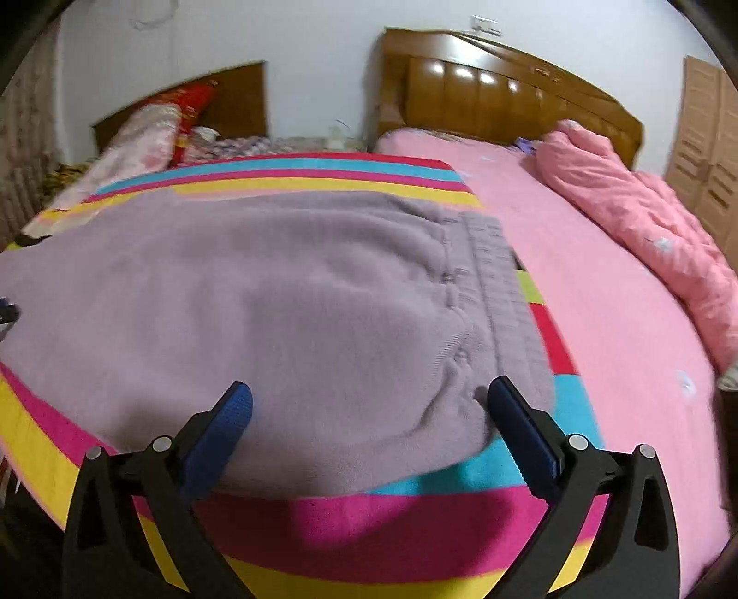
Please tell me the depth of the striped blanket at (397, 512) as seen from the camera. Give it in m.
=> approx. 0.092 metres
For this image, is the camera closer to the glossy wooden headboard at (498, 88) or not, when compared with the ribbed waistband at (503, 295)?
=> no
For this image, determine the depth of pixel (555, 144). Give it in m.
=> approx. 0.715 metres
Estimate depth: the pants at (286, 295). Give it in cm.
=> approx. 14.8 centimetres
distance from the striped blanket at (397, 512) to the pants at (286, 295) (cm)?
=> approx. 11.8 centimetres
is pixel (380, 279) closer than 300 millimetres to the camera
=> yes
